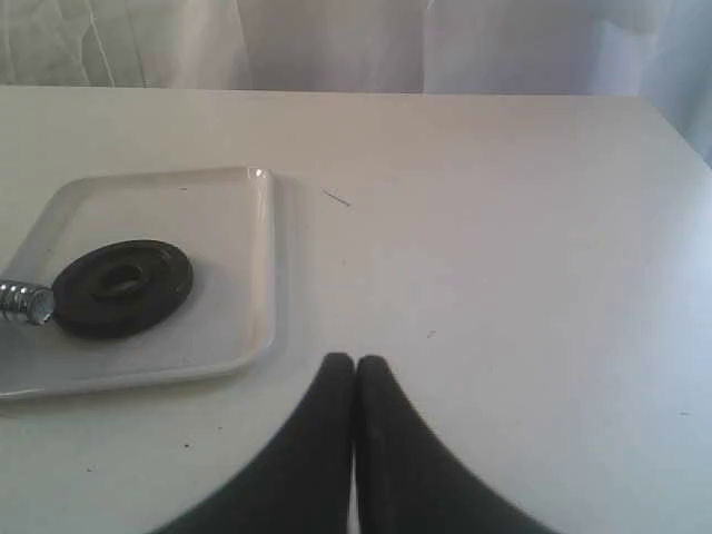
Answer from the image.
Relative to the camera, pixel x=17, y=447 sits at a depth of 30.8 cm.
The scene depth at pixel x=32, y=389 is 33.6 cm.
Relative to the camera, pixel x=559, y=185 sits at a depth of 51.6 cm.
For pixel x=83, y=414 versus pixel x=312, y=85, closer to the camera is pixel x=83, y=414.
